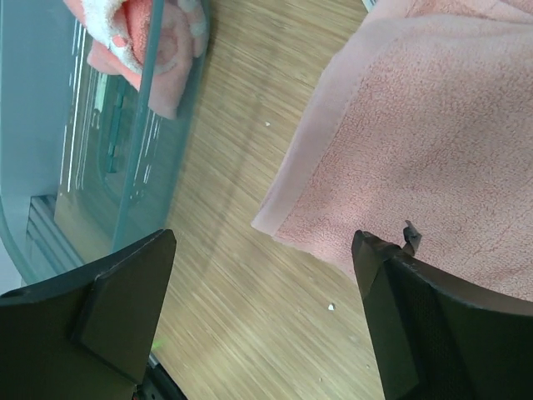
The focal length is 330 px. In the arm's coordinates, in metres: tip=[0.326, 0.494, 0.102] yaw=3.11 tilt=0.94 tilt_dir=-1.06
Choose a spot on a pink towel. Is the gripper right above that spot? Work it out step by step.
Pink towel: at (117, 24)
Going straight down, the gripper lands at: (336, 216)
Error right in the picture: about -0.130 m
Error up in the picture: about 0.128 m
Picture right, in the arm's axes = (cos(yaw), sin(yaw)) = (cos(3.11), sin(3.11)) = (-1.000, 0.032)
Picture up, in the arm's axes = (-sin(yaw), cos(yaw)) = (-0.032, -1.000)
Move = error right * picture right + error up * picture up = -0.130 * (-1.000, 0.032) + 0.128 * (-0.032, -1.000) = (0.126, -0.132) m
Target = tip + move = (0.326, 0.494) + (0.126, -0.132) = (0.452, 0.362) m
Distance to move = sqrt(0.126^2 + (-0.132)^2) = 0.182 m
Lined up (within 0.02 m)? 0.182 >= 0.02, so no
